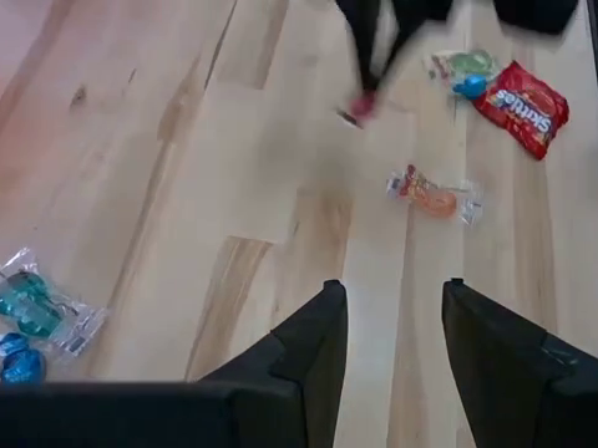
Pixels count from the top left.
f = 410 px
Let me know whether the red candy packet exceeds 0.04 m in width.
Answer:
Yep.
